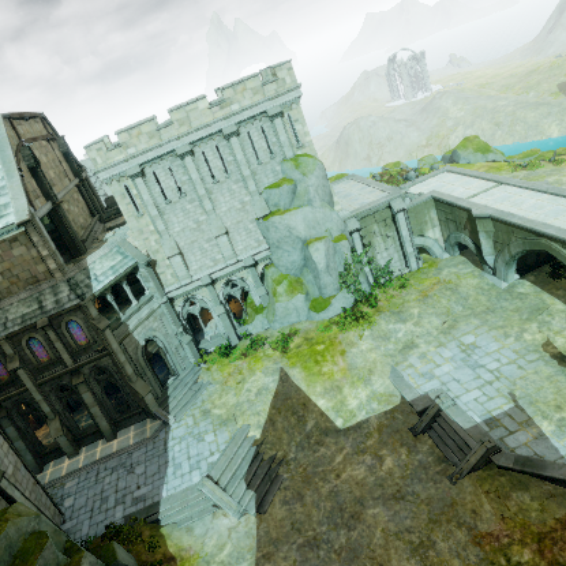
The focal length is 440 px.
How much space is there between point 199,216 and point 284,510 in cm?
1749

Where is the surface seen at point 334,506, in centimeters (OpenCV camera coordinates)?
(219, 1000, 2116)

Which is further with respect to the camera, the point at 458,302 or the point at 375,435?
the point at 458,302

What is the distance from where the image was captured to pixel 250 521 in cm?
2156

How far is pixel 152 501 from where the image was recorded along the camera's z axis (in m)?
23.1

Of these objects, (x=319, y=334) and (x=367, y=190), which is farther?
(x=367, y=190)

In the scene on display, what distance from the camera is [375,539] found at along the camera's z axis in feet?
64.2

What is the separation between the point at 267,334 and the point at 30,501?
1672 centimetres

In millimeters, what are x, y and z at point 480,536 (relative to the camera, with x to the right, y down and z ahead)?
(7298, 9436, 18332)

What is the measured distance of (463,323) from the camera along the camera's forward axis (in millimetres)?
27299

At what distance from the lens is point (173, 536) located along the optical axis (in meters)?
21.5

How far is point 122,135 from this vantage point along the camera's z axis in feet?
82.7

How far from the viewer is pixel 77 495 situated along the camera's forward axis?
82.3 ft

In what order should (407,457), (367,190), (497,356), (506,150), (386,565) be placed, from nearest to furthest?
(386,565), (407,457), (497,356), (367,190), (506,150)

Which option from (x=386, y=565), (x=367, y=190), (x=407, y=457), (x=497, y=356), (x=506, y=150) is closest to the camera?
(x=386, y=565)

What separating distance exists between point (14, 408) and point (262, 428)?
15.3 m

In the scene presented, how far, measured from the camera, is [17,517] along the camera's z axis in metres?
16.6

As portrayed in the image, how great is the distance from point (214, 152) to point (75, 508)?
22.3 m

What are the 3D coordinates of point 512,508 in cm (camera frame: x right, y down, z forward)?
(863, 850, 1867)

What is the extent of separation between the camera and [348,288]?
30.2 m

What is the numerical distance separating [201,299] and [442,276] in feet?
55.8

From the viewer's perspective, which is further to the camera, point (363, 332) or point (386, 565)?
point (363, 332)

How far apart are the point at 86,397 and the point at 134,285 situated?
9.50 metres
